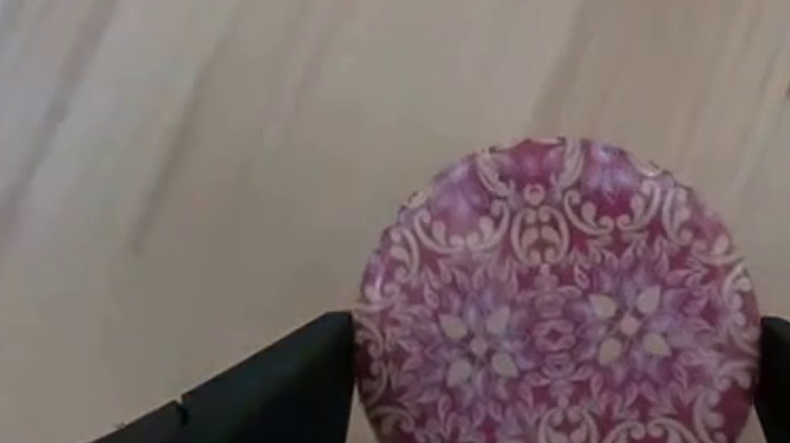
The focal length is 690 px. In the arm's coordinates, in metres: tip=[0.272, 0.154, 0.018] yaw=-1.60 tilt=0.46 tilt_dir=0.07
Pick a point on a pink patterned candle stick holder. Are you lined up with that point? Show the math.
Pink patterned candle stick holder: pixel (558, 276)
Spot straight below the gripper: (561, 347)
Gap right in the image ≈ -0.001 m
Gap up in the image ≈ 0.011 m
Image right, in the arm's axes = (cos(yaw), sin(yaw)) = (cos(-1.60), sin(-1.60)) = (-0.029, -1.000)
Image up, in the arm's axes = (-sin(yaw), cos(yaw)) = (1.000, -0.029)
Move = gap right * image right + gap up * image up = -0.001 * (-0.029, -1.000) + 0.011 * (1.000, -0.029) = (0.011, 0.001) m
New position = tip + move = (0.272, 0.154) + (0.011, 0.001) = (0.283, 0.155) m
Distance to move = sqrt(0.011^2 + 0.001^2) = 0.011 m
Lined up (within 0.02 m)? 0.011 < 0.02, so yes
